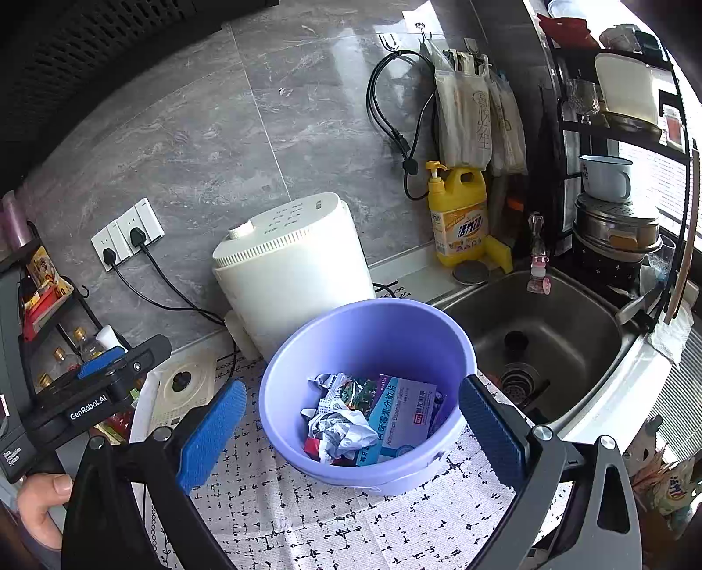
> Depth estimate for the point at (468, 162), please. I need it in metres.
0.46 m
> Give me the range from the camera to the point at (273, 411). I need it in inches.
9 in
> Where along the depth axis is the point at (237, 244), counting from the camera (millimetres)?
321 mm
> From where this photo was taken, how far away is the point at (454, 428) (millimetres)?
158 mm
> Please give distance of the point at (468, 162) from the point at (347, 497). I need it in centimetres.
61 cm
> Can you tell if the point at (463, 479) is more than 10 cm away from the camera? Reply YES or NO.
YES
